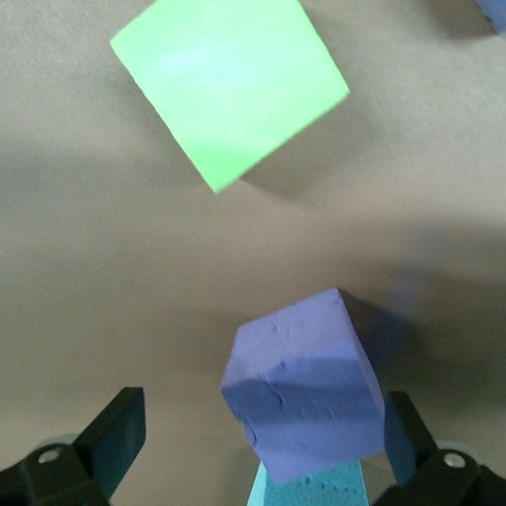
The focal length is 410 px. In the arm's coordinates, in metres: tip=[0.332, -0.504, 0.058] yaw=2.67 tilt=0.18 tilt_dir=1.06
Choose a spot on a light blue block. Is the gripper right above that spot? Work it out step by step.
Light blue block: at (337, 485)
Going straight down, the gripper lands at: (266, 400)
Gap right in the picture ≈ 0.034 m
Gap up in the picture ≈ -0.068 m
Picture right, in the arm's axes = (cos(yaw), sin(yaw)) = (cos(2.67), sin(2.67)) = (-0.891, 0.454)
Picture up, in the arm's axes = (-sin(yaw), cos(yaw)) = (-0.454, -0.891)
Move = gap right × picture right + gap up × picture up = 0.034 × (-0.891, 0.454) + (-0.068) × (-0.454, -0.891) = (0.001, 0.076) m
New position = tip + move = (0.332, -0.504) + (0.001, 0.076) = (0.333, -0.428) m
Distance to move = √(0.001² + 0.076²) = 0.076 m
Lined up (within 0.02 m)? 0.076 ≥ 0.02, so no
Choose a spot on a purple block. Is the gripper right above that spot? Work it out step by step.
Purple block: at (300, 385)
Going straight down, the gripper lands at: (266, 400)
Gap right in the picture ≈ 0.015 m
Gap up in the picture ≈ 0.008 m
Picture right, in the arm's axes = (cos(yaw), sin(yaw)) = (cos(2.67), sin(2.67)) = (-0.891, 0.454)
Picture up, in the arm's axes = (-sin(yaw), cos(yaw)) = (-0.454, -0.891)
Move = gap right × picture right + gap up × picture up = 0.015 × (-0.891, 0.454) + 0.008 × (-0.454, -0.891) = (-0.017, 0.000) m
New position = tip + move = (0.332, -0.504) + (-0.017, 0.000) = (0.315, -0.504) m
Distance to move = √((-0.017)² + 0.000²) = 0.017 m
Lined up (within 0.02 m)? 0.017 < 0.02, so yes
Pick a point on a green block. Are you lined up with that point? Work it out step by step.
Green block: at (237, 74)
Going straight down, the gripper lands at: (266, 400)
Gap right in the picture ≈ -0.004 m
Gap up in the picture ≈ 0.126 m
Picture right, in the arm's axes = (cos(yaw), sin(yaw)) = (cos(2.67), sin(2.67)) = (-0.891, 0.454)
Picture up, in the arm's axes = (-sin(yaw), cos(yaw)) = (-0.454, -0.891)
Move = gap right × picture right + gap up × picture up = -0.004 × (-0.891, 0.454) + 0.126 × (-0.454, -0.891) = (-0.054, -0.114) m
New position = tip + move = (0.332, -0.504) + (-0.054, -0.114) = (0.278, -0.618) m
Distance to move = √((-0.054)² + (-0.114)²) = 0.126 m
Lined up (within 0.02 m)? 0.126 ≥ 0.02, so no
